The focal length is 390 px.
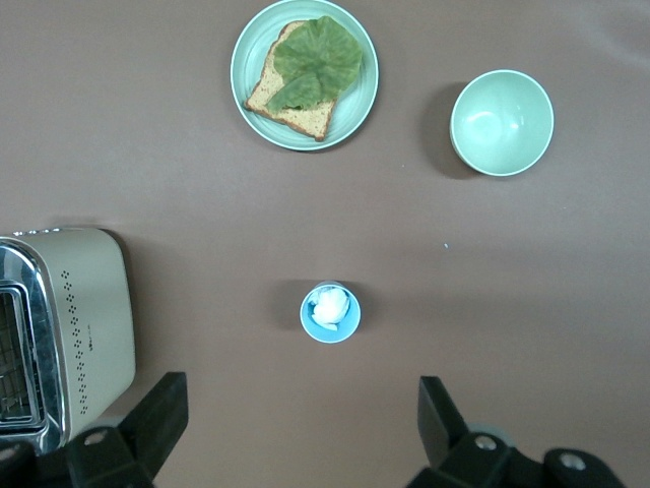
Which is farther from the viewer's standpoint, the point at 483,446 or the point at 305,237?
the point at 305,237

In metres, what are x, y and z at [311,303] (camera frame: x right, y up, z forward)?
(-0.024, -0.077, 0.552)

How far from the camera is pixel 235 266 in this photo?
57.8 cm

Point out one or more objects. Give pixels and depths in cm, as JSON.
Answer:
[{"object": "silver toaster", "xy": [61, 330], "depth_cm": 41.9}, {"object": "green bowl", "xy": [502, 122], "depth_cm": 54.7}, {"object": "green plate", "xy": [247, 56], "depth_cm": 54.2}, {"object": "lettuce leaf", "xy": [313, 63], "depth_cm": 52.4}]

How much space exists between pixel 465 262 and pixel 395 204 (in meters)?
0.14

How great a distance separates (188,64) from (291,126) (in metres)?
0.17

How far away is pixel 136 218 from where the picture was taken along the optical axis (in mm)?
569

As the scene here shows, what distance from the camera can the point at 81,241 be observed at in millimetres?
492

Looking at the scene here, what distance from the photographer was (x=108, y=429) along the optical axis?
11.1 cm

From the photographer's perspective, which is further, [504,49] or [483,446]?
[504,49]

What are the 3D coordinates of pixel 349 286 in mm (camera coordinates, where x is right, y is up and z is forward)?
(32, -56, 582)

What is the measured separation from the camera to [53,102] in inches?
21.69

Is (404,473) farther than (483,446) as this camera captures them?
Yes

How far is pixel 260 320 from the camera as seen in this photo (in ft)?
1.93

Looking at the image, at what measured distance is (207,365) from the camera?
593mm

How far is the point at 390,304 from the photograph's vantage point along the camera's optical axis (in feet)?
1.92

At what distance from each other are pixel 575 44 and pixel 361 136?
0.33 m

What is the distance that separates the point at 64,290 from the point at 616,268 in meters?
0.73
